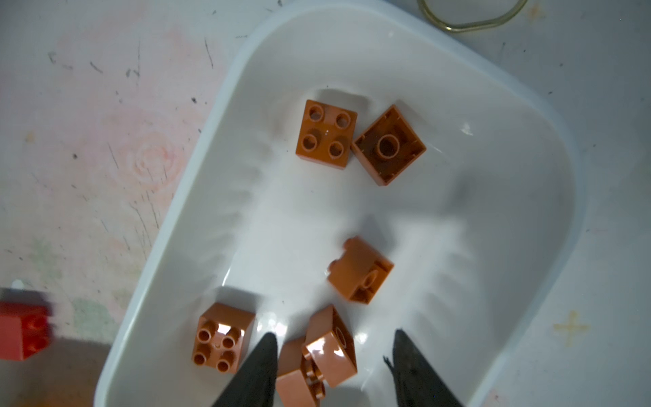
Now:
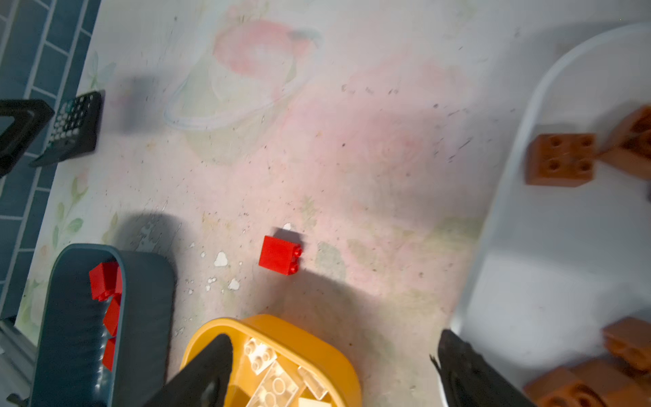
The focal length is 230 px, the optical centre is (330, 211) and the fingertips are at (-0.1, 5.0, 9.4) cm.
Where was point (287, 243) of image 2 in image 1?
[20, 310]
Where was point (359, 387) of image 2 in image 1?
out of view
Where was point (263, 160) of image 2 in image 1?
out of view
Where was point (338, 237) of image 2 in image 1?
[99, 289]
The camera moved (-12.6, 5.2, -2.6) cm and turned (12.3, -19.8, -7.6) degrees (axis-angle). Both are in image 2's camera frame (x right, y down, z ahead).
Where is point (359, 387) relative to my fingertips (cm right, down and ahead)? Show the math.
Match in image 1: out of view, so can't triangulate
Depth by eye ≈ 20.1 cm
Right of the camera ≈ 2.5 cm
Down from the camera ≈ 14.4 cm
Offset = (right, down, depth) - fingertips = (2.5, 14.4, 20.1) - (-0.1, 5.0, 9.4) = (2.6, 9.4, 10.7) cm
Between the fingers? no
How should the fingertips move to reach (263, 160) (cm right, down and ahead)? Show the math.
Match in image 1: out of view, so can't triangulate
Depth by eye ≈ 28.4 cm
Right of the camera ≈ -8.3 cm
Down from the camera ≈ -5.8 cm
Offset = (right, down, depth) - fingertips = (-8.3, -5.8, 28.4) - (-0.1, 5.0, 9.4) = (-8.2, -10.8, 19.0) cm
Between the fingers? no
